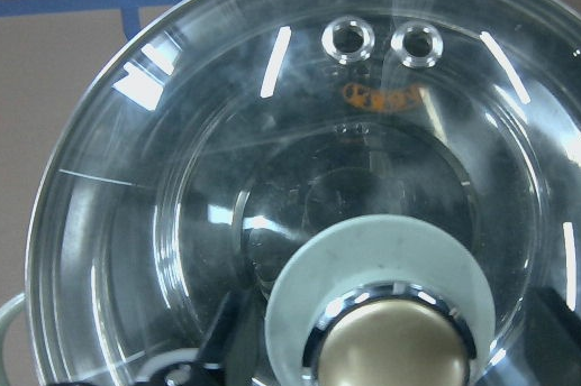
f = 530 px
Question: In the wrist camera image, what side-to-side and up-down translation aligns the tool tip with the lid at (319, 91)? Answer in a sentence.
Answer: For a straight-on approach to the lid at (319, 91), shift the end effector 20 millimetres left and 66 millimetres up.

